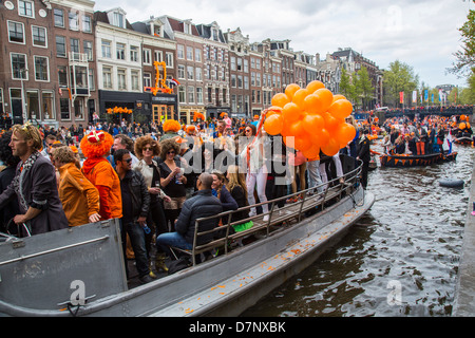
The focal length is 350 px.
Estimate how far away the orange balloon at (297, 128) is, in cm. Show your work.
Edge pixels: (296, 121), (296, 136)
Actual size: about 24.0 cm
Size in the image = 136 - 121 = 15 px
Depth = focal length * actual size / size in the image = 350 * 24.0 / 15 = 560.0 cm
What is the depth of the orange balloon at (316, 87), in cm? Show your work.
Edge pixels: (306, 89), (322, 83)
Actual size: about 29.5 cm
Size in the image = sqrt((322 - 306)^2 + (89 - 83)^2) = 17 px
Depth = focal length * actual size / size in the image = 350 * 29.5 / 17 = 607.4 cm
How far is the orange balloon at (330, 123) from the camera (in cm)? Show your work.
Edge pixels: (323, 116), (337, 128)
Actual size: about 29.6 cm
Size in the image = sqrt((337 - 323)^2 + (128 - 116)^2) = 18 px
Depth = focal length * actual size / size in the image = 350 * 29.6 / 18 = 575.6 cm
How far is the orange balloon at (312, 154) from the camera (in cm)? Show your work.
Edge pixels: (302, 152), (319, 152)
Actual size: about 28.8 cm
Size in the image = 319 - 302 = 17 px
Depth = focal length * actual size / size in the image = 350 * 28.8 / 17 = 592.9 cm
